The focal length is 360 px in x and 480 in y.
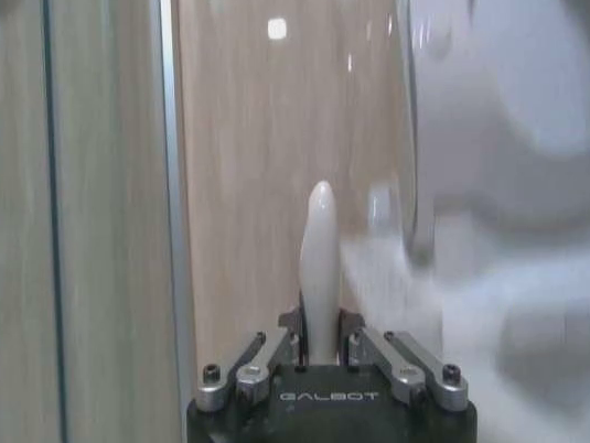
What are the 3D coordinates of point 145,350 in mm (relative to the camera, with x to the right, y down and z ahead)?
(-276, 178, 665)

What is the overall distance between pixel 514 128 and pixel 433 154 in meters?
0.109

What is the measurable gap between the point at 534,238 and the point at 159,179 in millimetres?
631

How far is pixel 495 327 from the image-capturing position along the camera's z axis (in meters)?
0.413

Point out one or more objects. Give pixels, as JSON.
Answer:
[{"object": "toilet brush", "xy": [319, 256]}]

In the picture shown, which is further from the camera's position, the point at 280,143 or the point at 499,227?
the point at 280,143

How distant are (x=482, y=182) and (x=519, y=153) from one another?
0.178 feet

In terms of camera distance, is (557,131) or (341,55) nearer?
(557,131)

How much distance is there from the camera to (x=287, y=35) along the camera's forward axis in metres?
0.797

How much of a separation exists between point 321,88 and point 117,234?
1.573 ft

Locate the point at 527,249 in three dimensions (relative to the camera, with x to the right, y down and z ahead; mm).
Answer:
(306, 28, 461)

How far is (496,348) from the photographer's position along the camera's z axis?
40.3cm

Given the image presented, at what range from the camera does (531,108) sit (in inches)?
20.40

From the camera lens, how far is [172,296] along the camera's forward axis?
0.716 m

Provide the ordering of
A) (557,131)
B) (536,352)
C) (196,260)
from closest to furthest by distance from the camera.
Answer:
(536,352) → (557,131) → (196,260)

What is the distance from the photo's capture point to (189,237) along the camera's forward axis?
0.759 m

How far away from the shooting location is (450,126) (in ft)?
1.425

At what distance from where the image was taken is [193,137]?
0.775 meters
